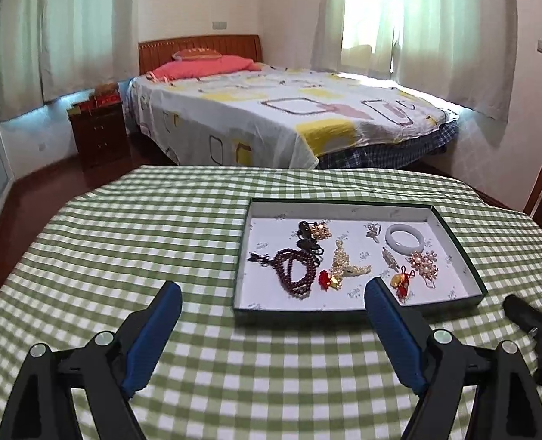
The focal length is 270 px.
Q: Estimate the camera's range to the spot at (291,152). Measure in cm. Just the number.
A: 65.6
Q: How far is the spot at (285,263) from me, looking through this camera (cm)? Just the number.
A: 35.7
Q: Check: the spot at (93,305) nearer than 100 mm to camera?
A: No
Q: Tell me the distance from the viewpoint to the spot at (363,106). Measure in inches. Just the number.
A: 38.8
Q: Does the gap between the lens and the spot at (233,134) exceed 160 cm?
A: No
